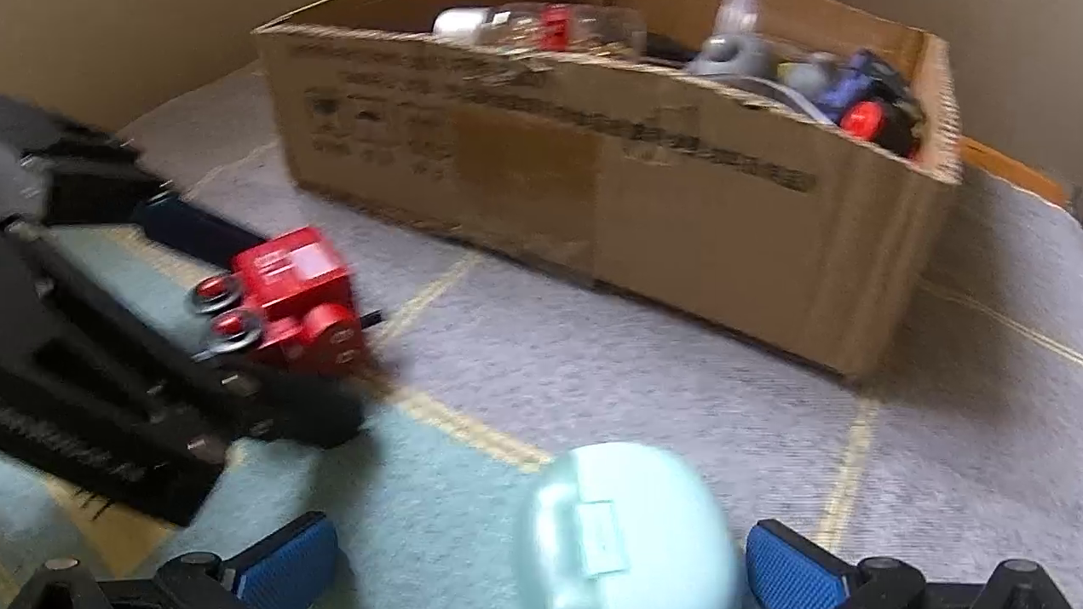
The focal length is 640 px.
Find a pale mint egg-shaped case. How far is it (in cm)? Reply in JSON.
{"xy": [624, 554], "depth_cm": 12.6}
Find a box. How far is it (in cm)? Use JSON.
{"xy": [676, 189], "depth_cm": 17.2}
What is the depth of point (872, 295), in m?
0.158
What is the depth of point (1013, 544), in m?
0.147
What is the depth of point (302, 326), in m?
0.174
